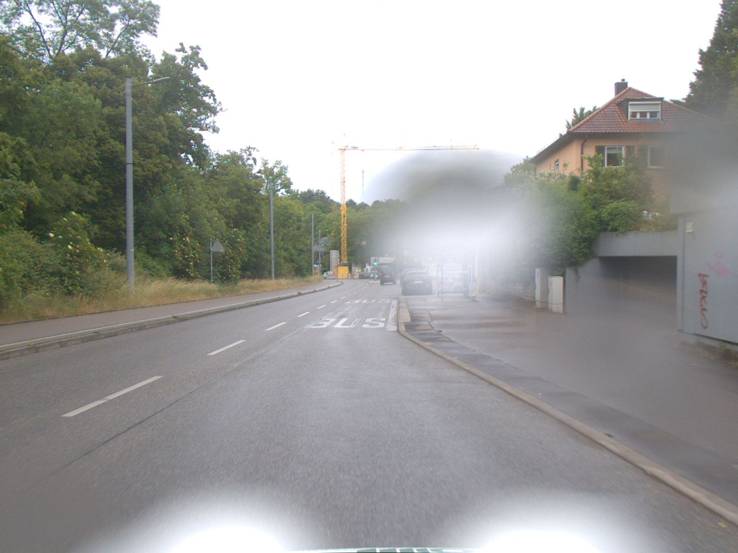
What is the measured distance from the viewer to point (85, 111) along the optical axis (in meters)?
31.2

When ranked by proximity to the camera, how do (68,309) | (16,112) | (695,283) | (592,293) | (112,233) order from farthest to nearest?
(112,233) > (16,112) > (592,293) > (68,309) > (695,283)

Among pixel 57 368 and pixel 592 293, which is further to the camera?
pixel 592 293

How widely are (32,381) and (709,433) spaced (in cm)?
850

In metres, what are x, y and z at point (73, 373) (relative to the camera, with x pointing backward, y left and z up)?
(-11.16, 4.41, -1.37)

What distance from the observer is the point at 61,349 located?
14.4 metres

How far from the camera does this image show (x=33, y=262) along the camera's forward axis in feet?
75.9

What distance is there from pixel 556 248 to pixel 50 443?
18.9 m

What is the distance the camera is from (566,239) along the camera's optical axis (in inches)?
907

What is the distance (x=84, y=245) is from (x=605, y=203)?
17462mm

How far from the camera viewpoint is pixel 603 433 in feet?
22.7

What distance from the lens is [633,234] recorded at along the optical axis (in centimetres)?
2293

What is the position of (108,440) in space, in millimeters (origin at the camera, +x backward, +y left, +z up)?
(-6670, 2318, -1392)

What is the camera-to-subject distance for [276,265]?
73.8 m

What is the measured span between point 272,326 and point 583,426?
1341 centimetres

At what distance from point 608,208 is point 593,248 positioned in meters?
1.33

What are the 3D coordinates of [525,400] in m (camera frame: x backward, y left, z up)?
(-8.67, -1.82, -1.38)

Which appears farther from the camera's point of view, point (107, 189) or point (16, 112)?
point (107, 189)

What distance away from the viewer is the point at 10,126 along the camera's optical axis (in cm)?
2997

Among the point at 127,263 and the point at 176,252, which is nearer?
the point at 127,263

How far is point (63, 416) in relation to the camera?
7.78 meters

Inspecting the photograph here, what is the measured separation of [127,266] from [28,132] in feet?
23.0

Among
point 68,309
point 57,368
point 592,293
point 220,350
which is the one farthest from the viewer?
point 592,293
